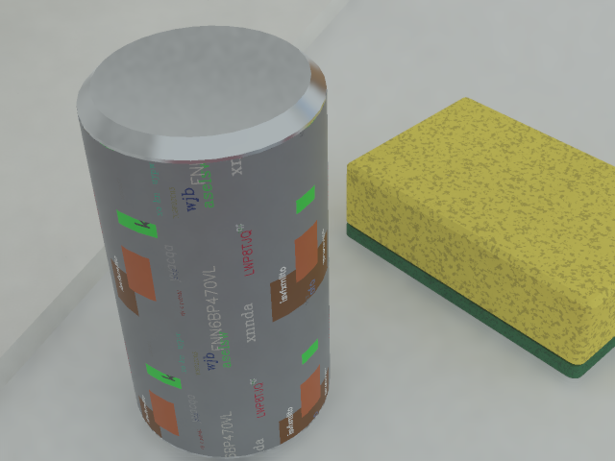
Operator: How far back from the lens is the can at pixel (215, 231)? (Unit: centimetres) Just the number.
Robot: 24
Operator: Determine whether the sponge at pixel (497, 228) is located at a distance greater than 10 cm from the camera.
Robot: yes
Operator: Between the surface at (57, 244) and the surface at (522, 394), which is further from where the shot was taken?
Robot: surface at (57, 244)
